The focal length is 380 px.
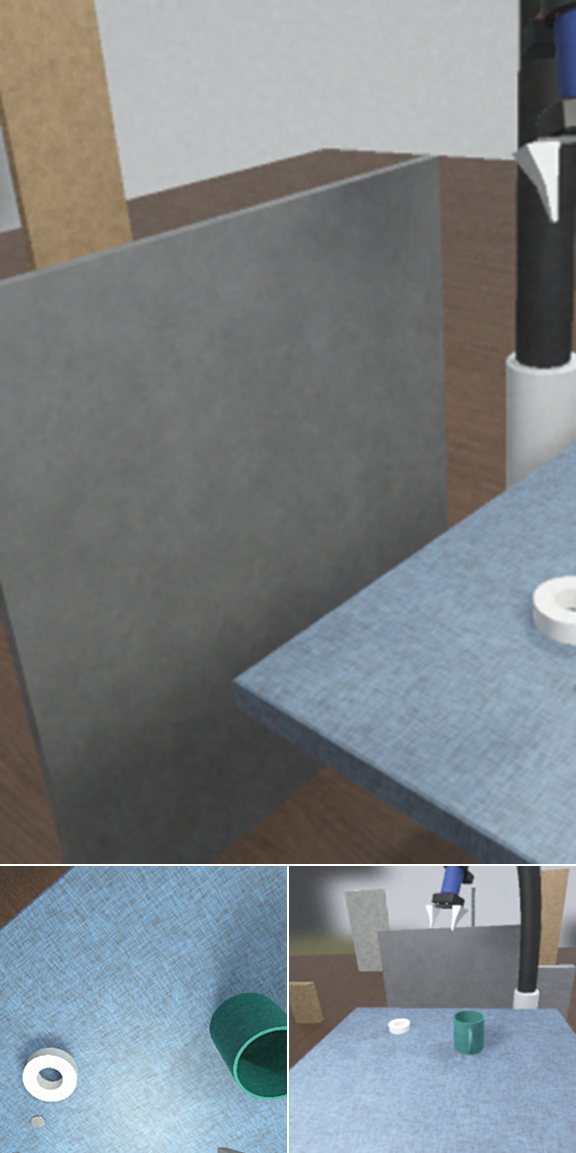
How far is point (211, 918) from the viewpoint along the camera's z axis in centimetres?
40.3

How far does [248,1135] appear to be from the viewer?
51.7 cm

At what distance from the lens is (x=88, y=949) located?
402mm

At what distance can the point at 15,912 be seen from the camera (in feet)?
3.153

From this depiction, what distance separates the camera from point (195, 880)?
1.271ft

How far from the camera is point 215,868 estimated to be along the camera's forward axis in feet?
1.265

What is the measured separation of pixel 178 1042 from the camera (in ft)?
1.489

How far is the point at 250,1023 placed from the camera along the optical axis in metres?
0.378

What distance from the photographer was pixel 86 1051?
447mm
